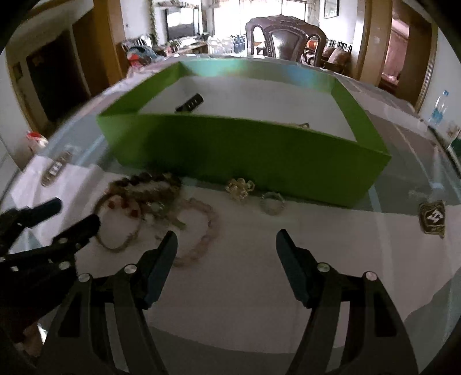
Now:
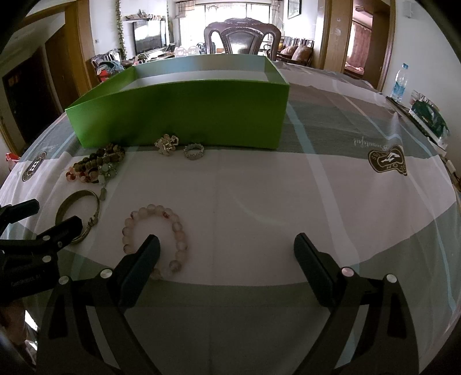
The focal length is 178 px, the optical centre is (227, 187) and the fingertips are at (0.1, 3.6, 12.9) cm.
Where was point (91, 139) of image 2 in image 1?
[129, 155]
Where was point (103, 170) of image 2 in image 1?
[152, 210]
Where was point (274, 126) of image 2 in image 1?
[359, 189]
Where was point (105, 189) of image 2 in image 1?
[157, 233]
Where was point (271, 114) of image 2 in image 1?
[359, 178]
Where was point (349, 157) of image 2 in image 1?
[405, 214]
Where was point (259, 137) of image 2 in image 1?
[342, 197]
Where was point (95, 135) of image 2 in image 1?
[135, 152]
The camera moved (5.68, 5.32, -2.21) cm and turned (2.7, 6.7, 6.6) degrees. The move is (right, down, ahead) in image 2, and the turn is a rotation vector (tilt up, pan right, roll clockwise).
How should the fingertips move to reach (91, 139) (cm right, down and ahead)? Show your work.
Same point in image 1: (129, 155)
Lens distortion: too large to triangulate
Depth ~ 17.9 cm
Right of the camera ~ -18.2 cm
Down from the camera ~ -6.4 cm
Offset = (right, down, depth) - fingertips = (-18.2, -6.4, 17.9) - (0.1, 3.6, 12.9) = (-18.3, -10.0, 5.0) cm
Is that point where the fingertips would close? no
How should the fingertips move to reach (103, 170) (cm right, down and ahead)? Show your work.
Same point in image 1: (152, 210)
Lens distortion: too large to triangulate
Depth ~ 14.8 cm
Right of the camera ~ -12.7 cm
Down from the camera ~ -1.7 cm
Offset = (right, down, depth) - fingertips = (-12.7, -1.7, 14.8) - (0.1, 3.6, 12.9) = (-12.8, -5.3, 1.9) cm
Is that point where the fingertips would close? no
